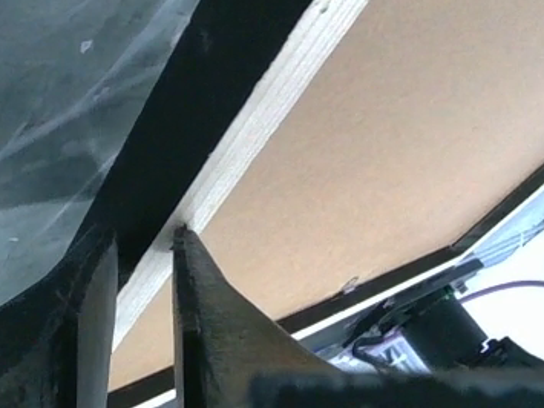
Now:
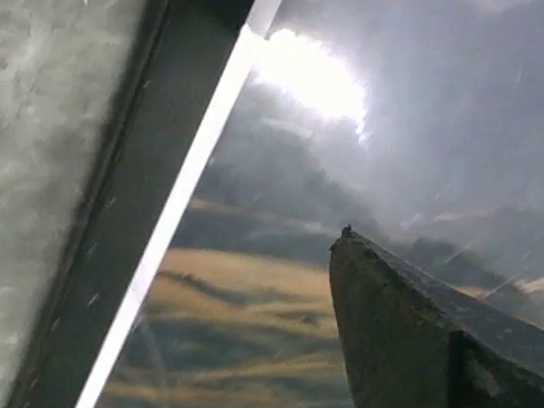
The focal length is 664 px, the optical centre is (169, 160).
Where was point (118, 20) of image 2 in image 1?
[65, 229]
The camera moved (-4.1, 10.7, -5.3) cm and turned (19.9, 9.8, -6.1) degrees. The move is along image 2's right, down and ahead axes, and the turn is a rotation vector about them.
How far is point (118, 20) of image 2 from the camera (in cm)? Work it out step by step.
Same point in image 1: (65, 229)
Lens distortion: small
With the camera's turn undone = (65, 229) rotated by (-19.9, -9.8, 6.1) degrees = (-96, 471)
Parallax in y = 471 − 20 = 451 px
Pixels from centre = 471 − 160 = 311 px
Depth = (focal length × move down − pixels from centre × move ahead) / parallax = (664 × 10.7 − 311 × (-5.3)) / 451 = (7104.8 − (-1648.3)) / 451 = 8753.1 / 451 = 19.4 cm
